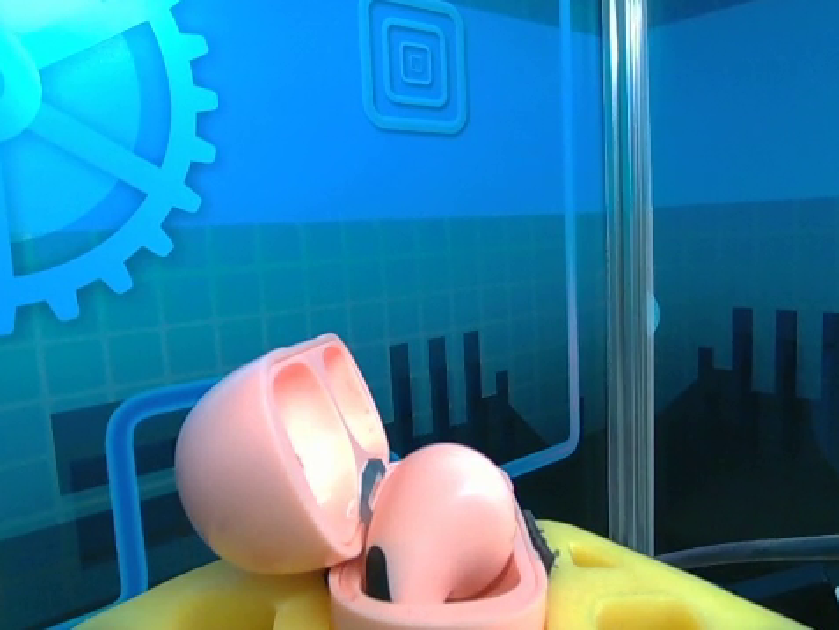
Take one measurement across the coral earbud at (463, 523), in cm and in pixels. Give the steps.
Actual span: about 1.6 cm
Endpoints: (370, 523), (517, 523)
Span in pixels = 517 - 370 = 147 px
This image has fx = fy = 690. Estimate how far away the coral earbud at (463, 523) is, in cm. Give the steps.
Distance from the camera = focal length * actual span / span in pixels = 690 * 1.6 / 147 = 7.5 cm
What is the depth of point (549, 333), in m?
0.719
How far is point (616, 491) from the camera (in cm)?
79.8
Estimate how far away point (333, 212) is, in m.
0.543
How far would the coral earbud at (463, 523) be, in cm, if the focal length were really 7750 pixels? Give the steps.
Distance from the camera = focal length * actual span / span in pixels = 7750 * 1.6 / 147 = 84.4 cm
